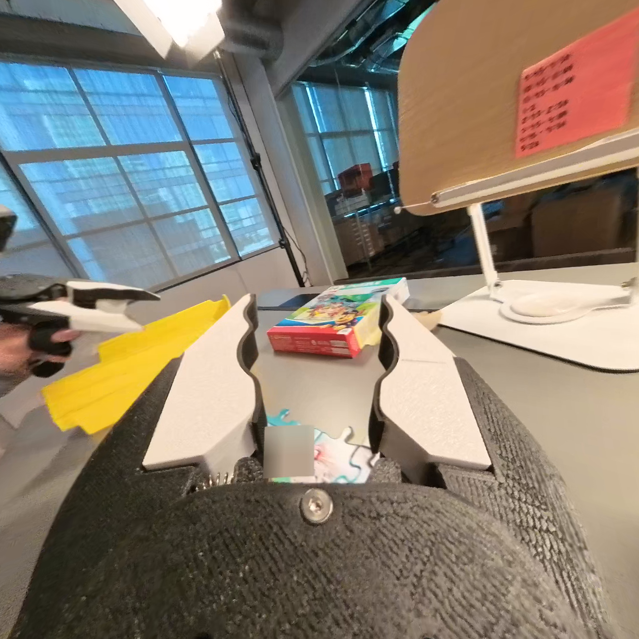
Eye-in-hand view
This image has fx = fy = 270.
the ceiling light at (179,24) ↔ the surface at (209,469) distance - 4 feet
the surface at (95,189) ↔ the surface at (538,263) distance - 13 feet
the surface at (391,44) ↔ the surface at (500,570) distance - 17 feet
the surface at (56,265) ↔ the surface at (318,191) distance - 10 feet
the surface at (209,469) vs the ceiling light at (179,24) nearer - The surface at (209,469)
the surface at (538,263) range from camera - 7 feet
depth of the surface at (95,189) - 8 feet
